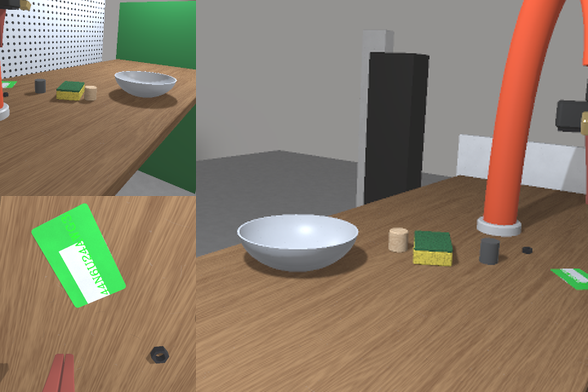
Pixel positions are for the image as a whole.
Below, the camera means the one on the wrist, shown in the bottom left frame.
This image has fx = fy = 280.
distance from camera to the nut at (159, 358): 30.2 cm
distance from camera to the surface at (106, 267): 25.7 cm
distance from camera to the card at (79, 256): 25.2 cm
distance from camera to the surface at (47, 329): 29.0 cm
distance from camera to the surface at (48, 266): 25.8 cm
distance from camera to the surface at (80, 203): 23.2 cm
